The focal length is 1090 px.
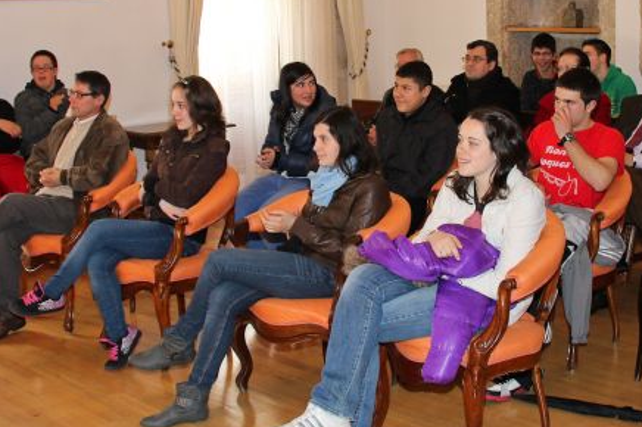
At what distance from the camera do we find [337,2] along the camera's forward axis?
9.76 meters

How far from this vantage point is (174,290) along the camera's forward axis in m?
5.23

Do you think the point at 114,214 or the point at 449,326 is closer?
the point at 449,326

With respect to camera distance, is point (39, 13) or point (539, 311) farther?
point (39, 13)

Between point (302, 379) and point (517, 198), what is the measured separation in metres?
1.55

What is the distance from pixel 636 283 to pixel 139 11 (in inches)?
178

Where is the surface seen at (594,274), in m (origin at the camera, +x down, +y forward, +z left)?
(0.28, 4.99, -1.26)

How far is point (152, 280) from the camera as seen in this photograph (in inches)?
204

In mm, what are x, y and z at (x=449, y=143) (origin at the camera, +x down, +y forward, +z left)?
(-368, 5702, -678)

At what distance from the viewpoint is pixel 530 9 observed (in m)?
9.33

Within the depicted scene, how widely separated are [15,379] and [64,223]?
101 cm

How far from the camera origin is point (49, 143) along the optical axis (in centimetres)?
624

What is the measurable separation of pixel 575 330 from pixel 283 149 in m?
2.41

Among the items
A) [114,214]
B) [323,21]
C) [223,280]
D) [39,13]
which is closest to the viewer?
[223,280]

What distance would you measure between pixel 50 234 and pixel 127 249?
2.76ft

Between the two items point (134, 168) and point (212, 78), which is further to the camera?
point (212, 78)

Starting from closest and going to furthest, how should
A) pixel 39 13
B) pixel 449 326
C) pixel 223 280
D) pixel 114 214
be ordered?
pixel 449 326, pixel 223 280, pixel 114 214, pixel 39 13

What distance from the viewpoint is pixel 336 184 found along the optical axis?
187 inches

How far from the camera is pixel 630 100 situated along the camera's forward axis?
6.38 metres

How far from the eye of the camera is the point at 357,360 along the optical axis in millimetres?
3931

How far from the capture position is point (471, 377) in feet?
12.8

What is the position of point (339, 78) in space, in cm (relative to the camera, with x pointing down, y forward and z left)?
(-124, 1001, -17)

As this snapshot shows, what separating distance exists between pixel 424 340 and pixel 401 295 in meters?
0.21
